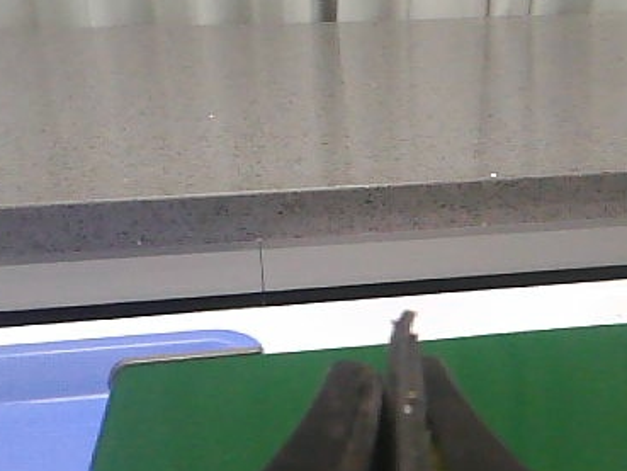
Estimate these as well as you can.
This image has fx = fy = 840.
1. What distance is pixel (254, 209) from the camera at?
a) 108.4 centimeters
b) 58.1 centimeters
b
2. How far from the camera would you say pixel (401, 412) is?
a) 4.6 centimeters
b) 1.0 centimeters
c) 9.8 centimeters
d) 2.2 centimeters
c
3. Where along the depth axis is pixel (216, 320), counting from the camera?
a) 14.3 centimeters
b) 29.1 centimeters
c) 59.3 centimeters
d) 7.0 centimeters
c
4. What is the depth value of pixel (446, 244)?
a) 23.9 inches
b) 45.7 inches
a
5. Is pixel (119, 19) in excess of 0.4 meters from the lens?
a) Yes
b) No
a
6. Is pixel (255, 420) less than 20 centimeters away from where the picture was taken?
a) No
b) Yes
a
